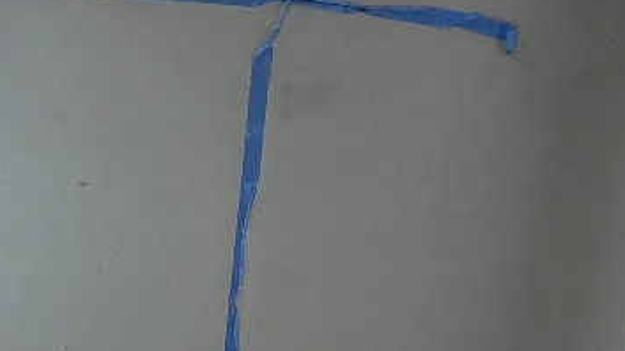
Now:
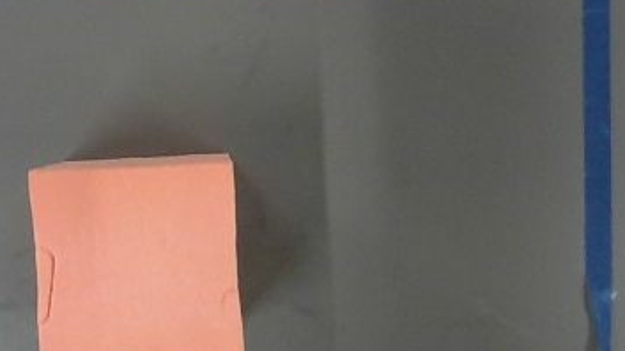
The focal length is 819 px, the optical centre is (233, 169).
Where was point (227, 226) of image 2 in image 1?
out of view
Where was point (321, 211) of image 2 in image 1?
out of view
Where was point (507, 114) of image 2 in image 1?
out of view
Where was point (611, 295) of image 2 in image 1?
out of view
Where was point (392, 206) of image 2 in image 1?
out of view
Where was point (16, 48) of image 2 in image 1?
out of view
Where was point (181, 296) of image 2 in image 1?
out of view
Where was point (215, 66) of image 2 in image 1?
out of view
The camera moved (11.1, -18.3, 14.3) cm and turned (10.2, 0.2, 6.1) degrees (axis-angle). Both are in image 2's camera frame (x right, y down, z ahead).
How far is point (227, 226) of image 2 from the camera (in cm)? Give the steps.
In image 1: out of view, so can't triangulate
Estimated depth ~ 23.7 cm
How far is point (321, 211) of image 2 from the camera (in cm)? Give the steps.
In image 1: out of view, so can't triangulate
Estimated depth ~ 29.3 cm
